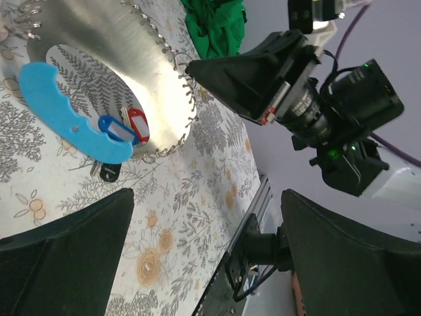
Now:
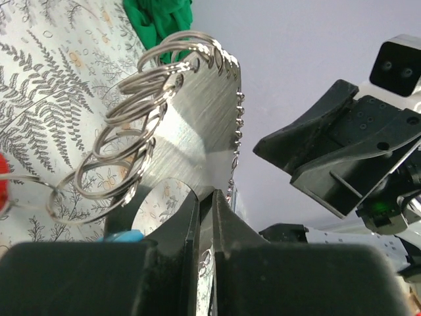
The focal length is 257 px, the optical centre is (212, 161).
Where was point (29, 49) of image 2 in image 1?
hidden
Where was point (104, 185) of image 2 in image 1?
hidden
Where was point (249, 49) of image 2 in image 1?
hidden
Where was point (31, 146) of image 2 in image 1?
[100, 97]
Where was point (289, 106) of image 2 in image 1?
hidden
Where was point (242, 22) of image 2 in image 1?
hidden
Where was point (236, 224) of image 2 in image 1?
on the gripper
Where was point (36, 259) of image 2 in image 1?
on the gripper
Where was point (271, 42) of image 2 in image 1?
hidden
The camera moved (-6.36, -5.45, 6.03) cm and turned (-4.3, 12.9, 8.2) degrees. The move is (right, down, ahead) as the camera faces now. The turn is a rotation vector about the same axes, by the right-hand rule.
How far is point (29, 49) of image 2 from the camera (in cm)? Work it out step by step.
Match in image 1: hidden, so can't triangulate
Depth ≈ 19.2 cm
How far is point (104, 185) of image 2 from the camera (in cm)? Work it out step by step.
Match in image 1: hidden, so can't triangulate
Depth ≈ 23.1 cm
